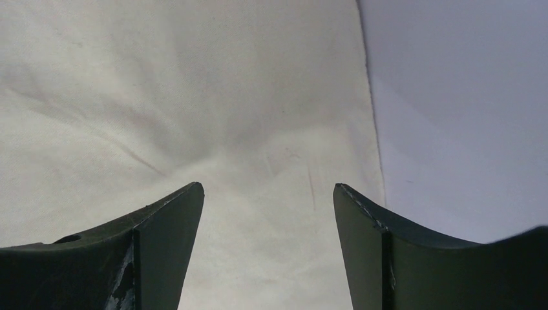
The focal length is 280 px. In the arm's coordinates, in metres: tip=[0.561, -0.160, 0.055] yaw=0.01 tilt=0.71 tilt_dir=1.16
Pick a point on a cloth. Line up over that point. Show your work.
Cloth: pixel (194, 97)
Spot straight below the gripper: (251, 169)
Offset right in the image ~ -0.034 m
Offset up in the image ~ 0.047 m
Image right, in the arm's axes = (cos(yaw), sin(yaw)) = (cos(0.01), sin(0.01)) = (1.000, 0.010)
Image up, in the arm's axes = (-sin(yaw), cos(yaw)) = (-0.010, 1.000)
Move = offset right * image right + offset up * image up = -0.034 * (1.000, 0.010) + 0.047 * (-0.010, 1.000) = (-0.034, 0.047) m
New position = tip + move = (0.561, -0.160) + (-0.034, 0.047) = (0.527, -0.113) m
Distance to move = sqrt((-0.034)**2 + 0.047**2) = 0.058 m
Lined up before moving (within 0.02 m)? 0.058 >= 0.02, so no
